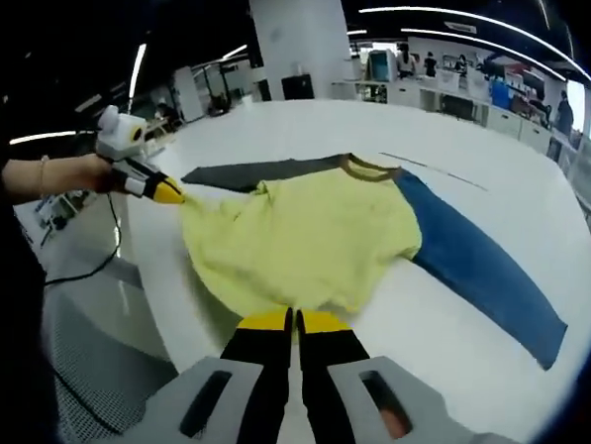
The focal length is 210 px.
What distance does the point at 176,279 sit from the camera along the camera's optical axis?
28.3 cm

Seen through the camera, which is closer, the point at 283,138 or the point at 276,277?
the point at 276,277

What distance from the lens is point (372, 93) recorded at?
2718 mm

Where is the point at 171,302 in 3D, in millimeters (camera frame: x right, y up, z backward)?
(-179, -119, -251)

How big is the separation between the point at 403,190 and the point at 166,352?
0.445 m

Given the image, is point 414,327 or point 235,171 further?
point 235,171

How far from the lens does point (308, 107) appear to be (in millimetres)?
1000

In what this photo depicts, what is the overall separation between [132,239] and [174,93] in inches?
236.16

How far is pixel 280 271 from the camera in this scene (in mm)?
252

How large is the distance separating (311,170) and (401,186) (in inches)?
7.67

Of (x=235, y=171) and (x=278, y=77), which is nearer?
(x=235, y=171)

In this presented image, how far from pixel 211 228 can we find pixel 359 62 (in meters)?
2.722

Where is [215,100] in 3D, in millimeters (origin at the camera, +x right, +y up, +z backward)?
(-2293, 3451, -4956)

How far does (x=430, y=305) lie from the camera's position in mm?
188

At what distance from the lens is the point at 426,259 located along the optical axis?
0.752 feet

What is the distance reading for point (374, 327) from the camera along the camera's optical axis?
0.189 m

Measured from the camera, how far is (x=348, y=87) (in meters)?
2.605

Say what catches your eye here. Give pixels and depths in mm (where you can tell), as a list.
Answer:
- black cable (83,277)
- white pillar (295,39): 2055 mm
